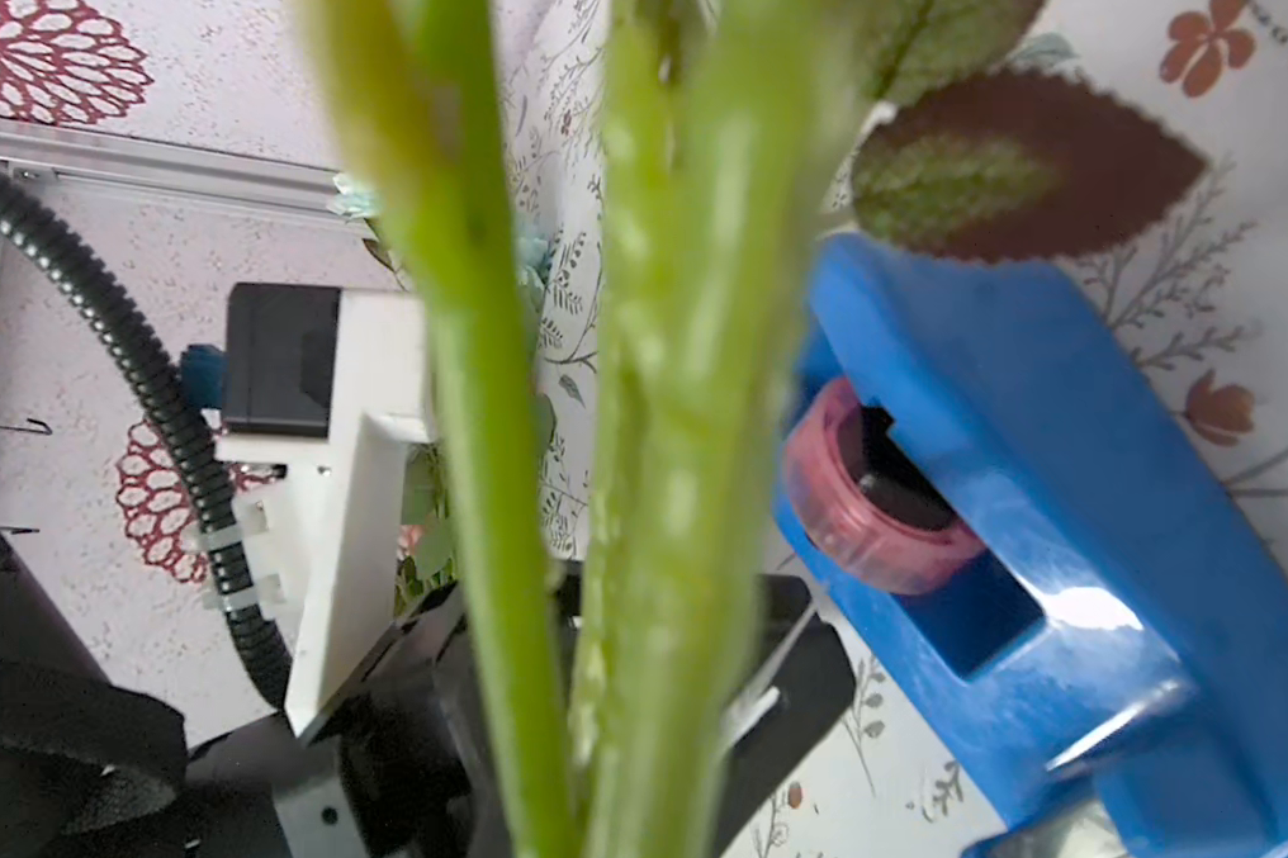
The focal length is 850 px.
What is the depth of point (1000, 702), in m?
0.131
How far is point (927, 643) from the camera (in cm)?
14.0
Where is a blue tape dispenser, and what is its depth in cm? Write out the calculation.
Pixel: (1056, 581)
Edge pixels: (910, 698), (1219, 485)
Size in the image = sqrt((1219 - 910)^2 + (698 - 485)^2) = 375 px
Actual size ≈ 5.9 cm
Depth = focal length * actual size / size in the image = 850 * 5.9 / 375 = 13.4 cm
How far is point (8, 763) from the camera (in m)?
0.160
